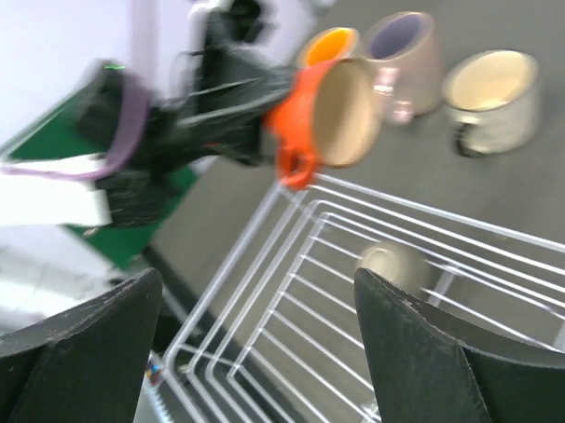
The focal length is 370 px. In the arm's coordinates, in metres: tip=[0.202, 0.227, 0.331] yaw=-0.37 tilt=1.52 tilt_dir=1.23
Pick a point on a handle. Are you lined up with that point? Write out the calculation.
Handle: at (296, 165)
Where the gripper would land, going straight down: (434, 403)
Error right in the image ≈ 0.003 m
Error up in the image ≈ 0.094 m
Image right, in the arm's axes = (cos(yaw), sin(yaw)) = (cos(-0.37), sin(-0.37)) = (0.932, -0.362)
Image up, in the arm's axes = (-sin(yaw), cos(yaw)) = (0.362, 0.932)
Move = error right × image right + error up × image up = 0.003 × (0.932, -0.362) + 0.094 × (0.362, 0.932) = (0.037, 0.087) m
New position = tip + move = (0.202, 0.227) + (0.037, 0.087) = (0.239, 0.314) m
Distance to move = √(0.037² + 0.087²) = 0.095 m
Lined up (within 0.02 m)? 0.095 ≥ 0.02, so no
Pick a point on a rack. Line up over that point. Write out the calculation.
Rack: at (273, 375)
Where the gripper would land, going straight down: (434, 403)
Error right in the image ≈ -0.190 m
Error up in the image ≈ 0.057 m
Image right, in the arm's axes = (cos(yaw), sin(yaw)) = (cos(-0.37), sin(-0.37)) = (0.932, -0.362)
Image up, in the arm's axes = (-sin(yaw), cos(yaw)) = (0.362, 0.932)
Move = error right × image right + error up × image up = -0.190 × (0.932, -0.362) + 0.057 × (0.362, 0.932) = (-0.156, 0.122) m
New position = tip + move = (0.202, 0.227) + (-0.156, 0.122) = (0.046, 0.349) m
Distance to move = √((-0.156)² + 0.122²) = 0.198 m
Lined up before moving (within 0.02 m)? 0.198 ≥ 0.02, so no
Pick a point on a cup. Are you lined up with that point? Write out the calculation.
Cup: at (491, 92)
Where the gripper would land, going straight down: (434, 403)
Error right in the image ≈ 0.168 m
Error up in the image ≈ 0.322 m
Image right, in the arm's axes = (cos(yaw), sin(yaw)) = (cos(-0.37), sin(-0.37)) = (0.932, -0.362)
Image up, in the arm's axes = (-sin(yaw), cos(yaw)) = (0.362, 0.932)
Move = error right × image right + error up × image up = 0.168 × (0.932, -0.362) + 0.322 × (0.362, 0.932) = (0.273, 0.239) m
New position = tip + move = (0.202, 0.227) + (0.273, 0.239) = (0.475, 0.466) m
Distance to move = √(0.273² + 0.239²) = 0.363 m
Lined up (within 0.02 m)? 0.363 ≥ 0.02, so no
